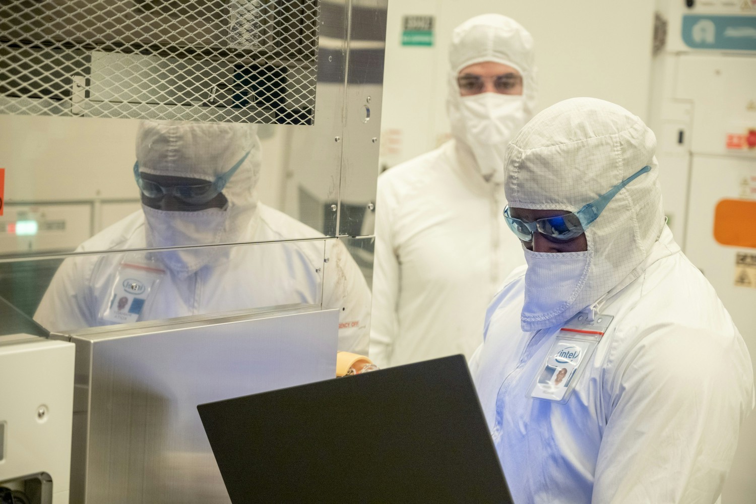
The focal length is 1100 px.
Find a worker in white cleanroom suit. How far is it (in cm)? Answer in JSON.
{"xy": [452, 205], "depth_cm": 198.4}
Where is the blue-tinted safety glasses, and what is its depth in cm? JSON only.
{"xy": [568, 221], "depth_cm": 127.0}
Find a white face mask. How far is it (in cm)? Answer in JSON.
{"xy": [488, 128], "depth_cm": 198.8}
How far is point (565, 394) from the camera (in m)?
1.22
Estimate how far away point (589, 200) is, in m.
1.25
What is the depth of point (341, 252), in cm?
113.9
